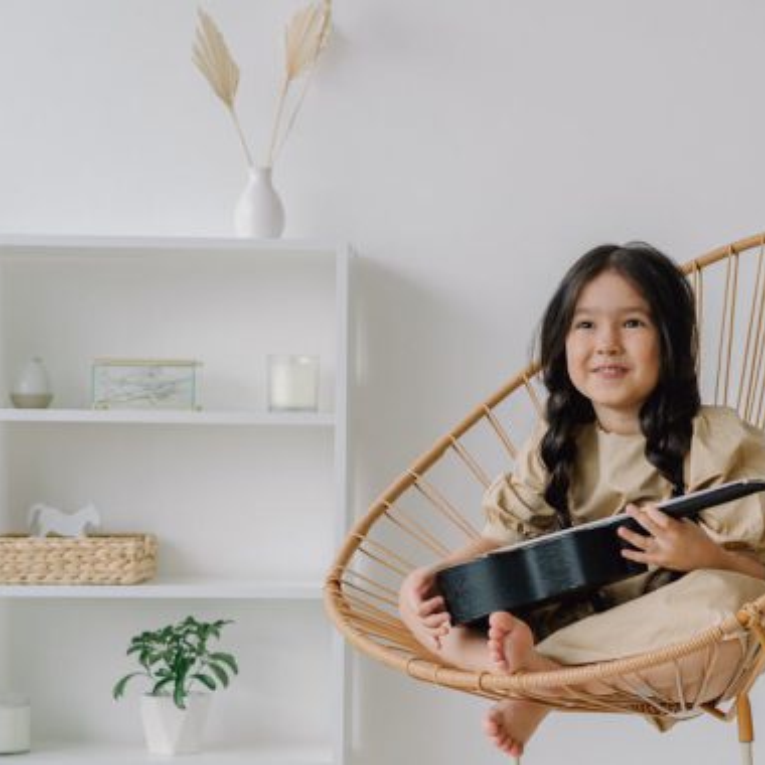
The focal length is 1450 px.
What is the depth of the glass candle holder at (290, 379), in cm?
238.9
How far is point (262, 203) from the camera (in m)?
2.39
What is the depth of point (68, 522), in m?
2.40
